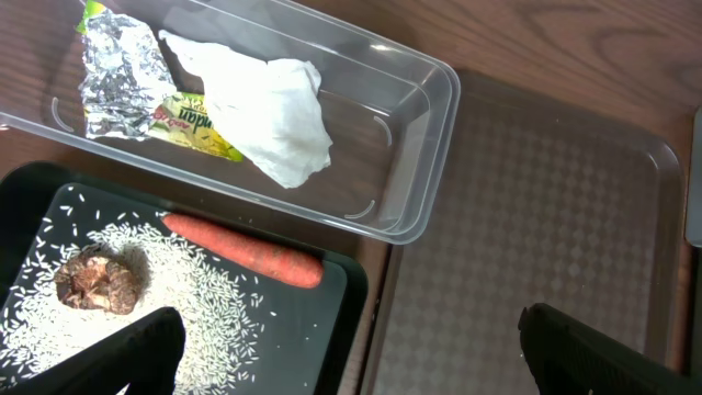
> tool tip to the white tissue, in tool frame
7.2 centimetres left, 0.8 centimetres up and 22.1 centimetres forward to get there.
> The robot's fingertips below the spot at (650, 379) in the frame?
No.
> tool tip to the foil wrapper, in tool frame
18.1 centimetres left, 2.7 centimetres up and 22.0 centimetres forward to get there.
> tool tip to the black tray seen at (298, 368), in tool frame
4.6 centimetres left, 19.0 centimetres down and 13.6 centimetres forward to get there.
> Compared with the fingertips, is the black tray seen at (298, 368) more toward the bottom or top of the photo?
The black tray seen at (298, 368) is closer to the bottom edge than the fingertips.
